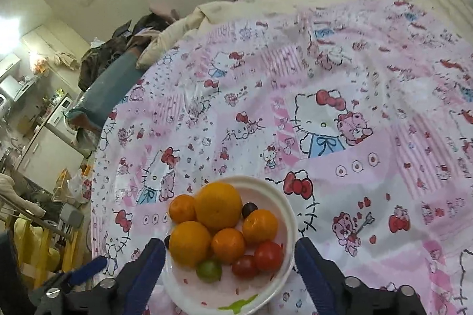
To grasp the red tomato at (269, 253), what opening width is needed? A rough figure will do.
Answer:
about 3 cm
